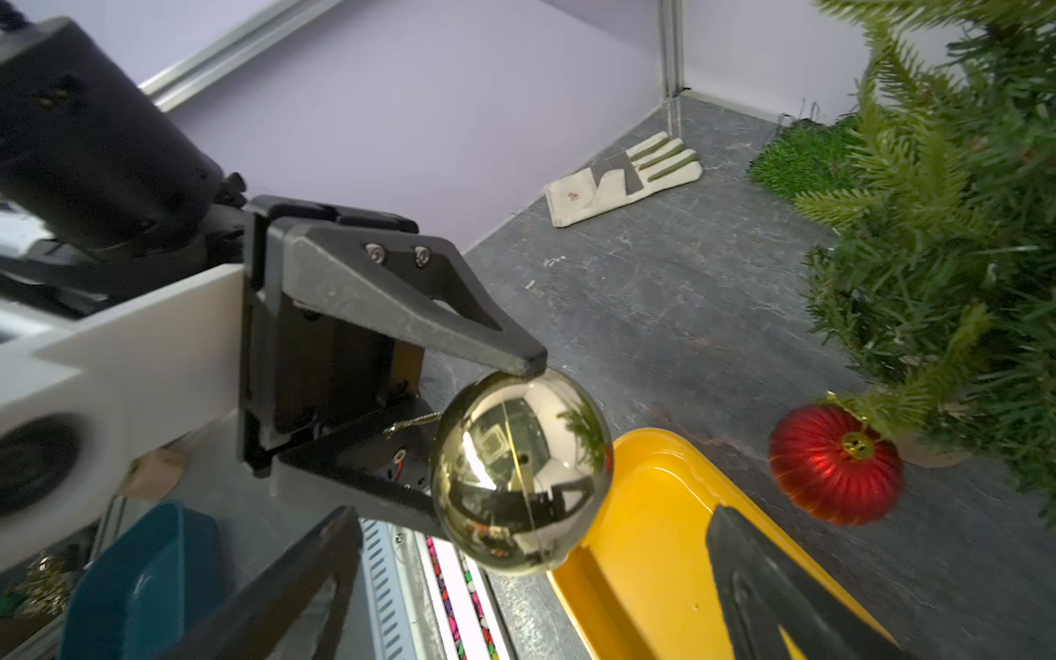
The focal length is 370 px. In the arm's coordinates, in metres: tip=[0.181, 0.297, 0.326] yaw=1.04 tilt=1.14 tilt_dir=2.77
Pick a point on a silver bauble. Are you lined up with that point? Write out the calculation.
Silver bauble: at (522, 459)
Where the gripper would land, going straight down: (649, 599)
Offset right in the picture ~ 0.002 m
Offset up in the picture ~ 0.012 m
Picture right, in the arm's axes = (cos(yaw), sin(yaw)) = (cos(1.04), sin(1.04)) = (0.506, 0.862)
Picture up, in the arm's axes = (-sin(yaw), cos(yaw)) = (-0.862, 0.506)
Move = offset right * picture right + offset up * picture up = 0.002 * (0.506, 0.862) + 0.012 * (-0.862, 0.506) = (-0.009, 0.008) m
Goal = tip + move = (0.181, 0.297) + (-0.009, 0.008) = (0.172, 0.305) m
Distance to move = sqrt((-0.009)**2 + 0.008**2) = 0.012 m
Lined up (within 0.02 m)? 0.012 < 0.02, so yes
